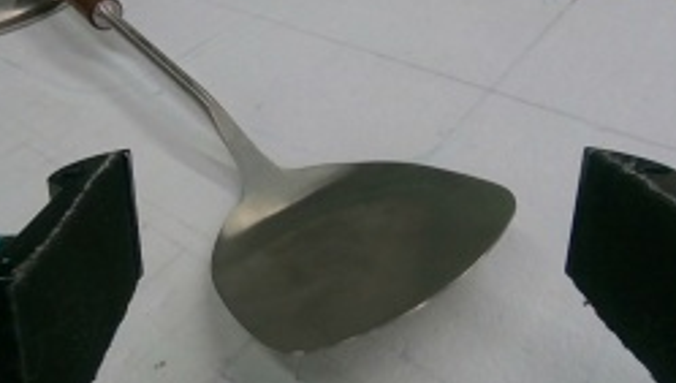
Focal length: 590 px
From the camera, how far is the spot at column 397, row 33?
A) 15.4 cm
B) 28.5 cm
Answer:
B) 28.5 cm
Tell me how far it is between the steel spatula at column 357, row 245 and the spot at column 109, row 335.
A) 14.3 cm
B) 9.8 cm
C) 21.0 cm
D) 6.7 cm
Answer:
B) 9.8 cm
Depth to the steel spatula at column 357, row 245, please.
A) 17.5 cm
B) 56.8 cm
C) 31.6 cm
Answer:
A) 17.5 cm
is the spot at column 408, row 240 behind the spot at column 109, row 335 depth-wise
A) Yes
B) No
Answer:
A) Yes
